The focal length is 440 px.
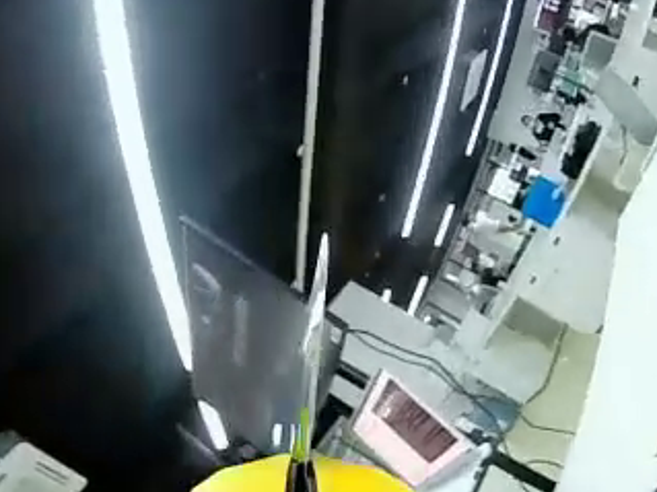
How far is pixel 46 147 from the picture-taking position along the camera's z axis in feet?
5.61

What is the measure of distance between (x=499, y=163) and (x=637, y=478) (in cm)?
588.2

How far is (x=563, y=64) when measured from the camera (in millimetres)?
4516

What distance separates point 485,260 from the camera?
499.8 cm

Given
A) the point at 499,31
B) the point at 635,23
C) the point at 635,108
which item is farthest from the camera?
the point at 499,31

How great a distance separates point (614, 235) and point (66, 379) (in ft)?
11.93

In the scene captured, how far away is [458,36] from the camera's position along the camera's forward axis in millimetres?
4518

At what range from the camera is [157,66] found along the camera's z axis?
201.6 centimetres

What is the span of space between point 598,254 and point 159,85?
2.75 metres

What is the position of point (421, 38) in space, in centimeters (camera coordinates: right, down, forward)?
(96.0, -212.2, 402.4)

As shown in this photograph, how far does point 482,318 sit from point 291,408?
10.845 feet

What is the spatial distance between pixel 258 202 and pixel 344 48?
1.39m

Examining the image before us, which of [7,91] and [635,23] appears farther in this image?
[635,23]

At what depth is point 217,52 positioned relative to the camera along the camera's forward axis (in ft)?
7.49

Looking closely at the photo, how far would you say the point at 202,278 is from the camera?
79.3 cm

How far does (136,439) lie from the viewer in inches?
125.72

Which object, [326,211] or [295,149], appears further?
[326,211]

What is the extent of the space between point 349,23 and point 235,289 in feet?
9.67

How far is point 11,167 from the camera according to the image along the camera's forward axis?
1.59 meters

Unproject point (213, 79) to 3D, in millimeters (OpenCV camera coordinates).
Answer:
(-662, -985, 2364)

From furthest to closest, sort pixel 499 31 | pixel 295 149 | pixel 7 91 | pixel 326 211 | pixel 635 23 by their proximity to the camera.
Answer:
1. pixel 499 31
2. pixel 326 211
3. pixel 295 149
4. pixel 635 23
5. pixel 7 91

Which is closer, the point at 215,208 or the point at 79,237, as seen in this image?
the point at 79,237

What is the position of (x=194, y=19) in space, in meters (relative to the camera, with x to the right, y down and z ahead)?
(-0.697, -1.229, 2.040)
